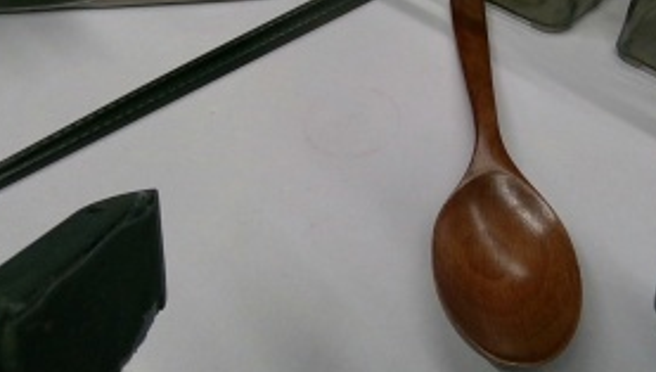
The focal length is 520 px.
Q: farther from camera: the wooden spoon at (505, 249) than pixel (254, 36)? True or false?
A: false
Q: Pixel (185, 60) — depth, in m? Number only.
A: 0.245
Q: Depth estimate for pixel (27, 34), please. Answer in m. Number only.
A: 0.281
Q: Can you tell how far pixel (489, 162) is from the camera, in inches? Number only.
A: 6.7
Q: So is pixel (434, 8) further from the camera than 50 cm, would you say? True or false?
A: false
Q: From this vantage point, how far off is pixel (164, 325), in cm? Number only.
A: 16.1
